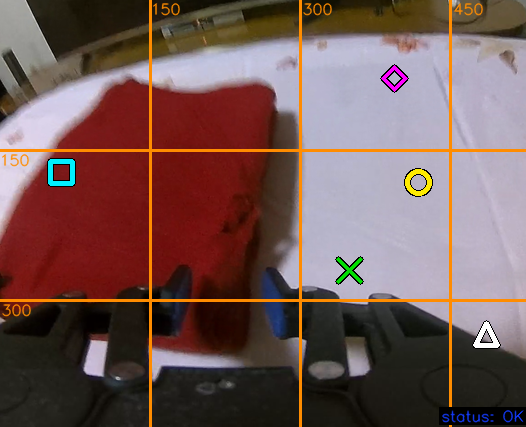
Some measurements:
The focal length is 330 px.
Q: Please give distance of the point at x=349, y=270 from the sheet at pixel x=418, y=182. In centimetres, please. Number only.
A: 9
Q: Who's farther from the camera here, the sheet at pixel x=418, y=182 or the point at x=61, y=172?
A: point at x=61, y=172
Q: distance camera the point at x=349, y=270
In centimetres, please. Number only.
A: 20
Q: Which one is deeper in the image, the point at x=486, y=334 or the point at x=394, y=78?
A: point at x=394, y=78
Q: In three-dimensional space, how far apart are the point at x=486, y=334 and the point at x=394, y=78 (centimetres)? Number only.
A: 28
